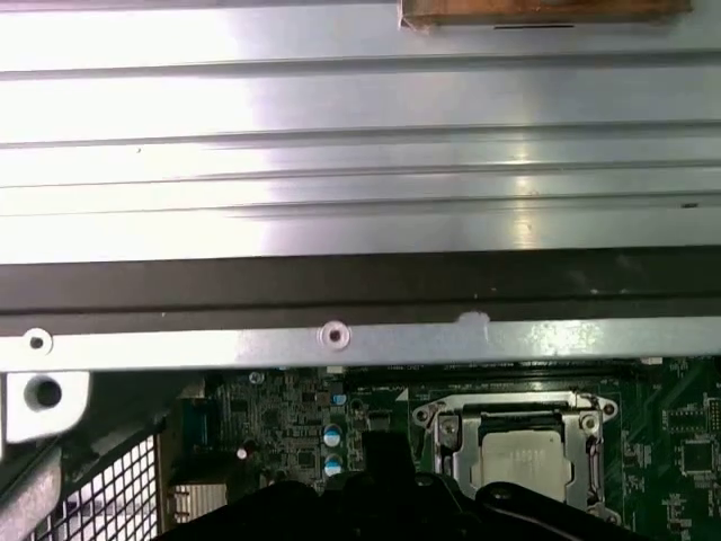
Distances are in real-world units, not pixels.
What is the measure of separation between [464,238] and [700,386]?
0.139 metres

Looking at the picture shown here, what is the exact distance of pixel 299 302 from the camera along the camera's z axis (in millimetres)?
73

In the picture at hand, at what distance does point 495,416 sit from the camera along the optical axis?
21.8 cm

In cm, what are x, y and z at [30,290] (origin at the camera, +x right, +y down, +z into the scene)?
(-5.4, 0.2, 7.3)

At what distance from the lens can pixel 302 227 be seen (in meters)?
0.252

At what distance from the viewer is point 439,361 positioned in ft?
0.244

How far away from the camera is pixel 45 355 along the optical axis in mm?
74

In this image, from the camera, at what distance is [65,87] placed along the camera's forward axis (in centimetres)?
24.5

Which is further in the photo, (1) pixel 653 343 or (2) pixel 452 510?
(2) pixel 452 510

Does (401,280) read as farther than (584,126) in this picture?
No

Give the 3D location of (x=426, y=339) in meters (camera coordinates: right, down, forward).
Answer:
(0.011, 0.011, 0.074)

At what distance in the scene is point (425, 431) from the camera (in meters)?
0.221

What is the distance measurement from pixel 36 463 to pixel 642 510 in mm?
260

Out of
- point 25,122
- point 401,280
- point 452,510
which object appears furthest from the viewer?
point 25,122

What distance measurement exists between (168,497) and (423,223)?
7.23 inches

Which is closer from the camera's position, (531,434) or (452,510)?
(452,510)

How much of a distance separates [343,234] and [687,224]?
197 mm

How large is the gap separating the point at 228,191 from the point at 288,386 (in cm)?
11.2

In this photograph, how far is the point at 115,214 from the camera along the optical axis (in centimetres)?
24.5

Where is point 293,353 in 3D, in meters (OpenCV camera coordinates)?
(-0.011, 0.013, 0.074)

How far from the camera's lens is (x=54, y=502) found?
0.089 meters

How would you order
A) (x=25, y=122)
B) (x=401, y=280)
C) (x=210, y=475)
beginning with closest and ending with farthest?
(x=401, y=280)
(x=210, y=475)
(x=25, y=122)

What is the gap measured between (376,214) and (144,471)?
0.167 m
